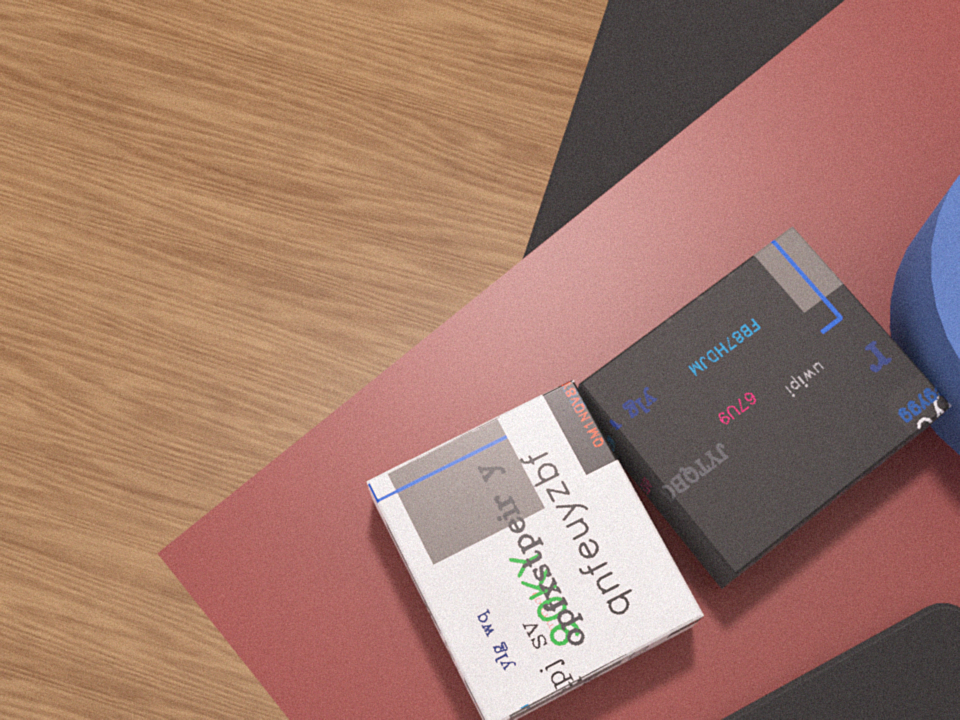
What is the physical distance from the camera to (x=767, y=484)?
0.447 m

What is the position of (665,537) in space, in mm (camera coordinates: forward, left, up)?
(470, -59, -56)

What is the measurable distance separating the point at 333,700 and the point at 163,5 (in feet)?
3.788

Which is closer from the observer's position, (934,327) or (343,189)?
(934,327)

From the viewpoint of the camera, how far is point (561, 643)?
43.4 centimetres

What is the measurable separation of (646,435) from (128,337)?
0.998m

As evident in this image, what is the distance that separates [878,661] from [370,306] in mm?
970

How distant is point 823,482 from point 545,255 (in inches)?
4.74

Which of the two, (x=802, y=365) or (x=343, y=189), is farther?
(x=343, y=189)

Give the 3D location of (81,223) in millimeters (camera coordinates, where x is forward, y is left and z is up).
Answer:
(1409, 378, 130)

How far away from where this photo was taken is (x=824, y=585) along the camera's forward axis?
465 mm

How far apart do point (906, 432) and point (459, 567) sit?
142mm

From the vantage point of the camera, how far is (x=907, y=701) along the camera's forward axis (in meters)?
0.446

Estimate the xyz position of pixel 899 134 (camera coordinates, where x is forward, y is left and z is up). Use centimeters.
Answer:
(51.2, -14.5, 7.8)

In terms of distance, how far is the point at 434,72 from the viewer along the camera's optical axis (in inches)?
57.33

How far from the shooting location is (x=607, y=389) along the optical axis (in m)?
0.456

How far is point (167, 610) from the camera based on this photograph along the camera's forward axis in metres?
1.299

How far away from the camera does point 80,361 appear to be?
136.8 cm

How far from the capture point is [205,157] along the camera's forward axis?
1430mm

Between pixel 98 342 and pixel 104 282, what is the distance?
59mm
